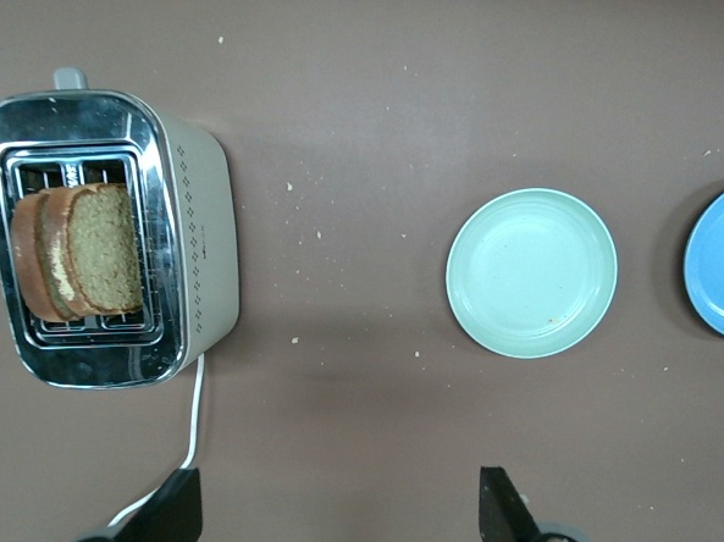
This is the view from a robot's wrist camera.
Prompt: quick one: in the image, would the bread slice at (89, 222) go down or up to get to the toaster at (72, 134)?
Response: Up

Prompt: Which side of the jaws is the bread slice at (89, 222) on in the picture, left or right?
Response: Left

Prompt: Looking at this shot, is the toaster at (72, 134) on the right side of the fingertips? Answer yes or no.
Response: No

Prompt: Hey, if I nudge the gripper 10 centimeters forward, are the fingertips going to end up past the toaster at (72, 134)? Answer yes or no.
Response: No

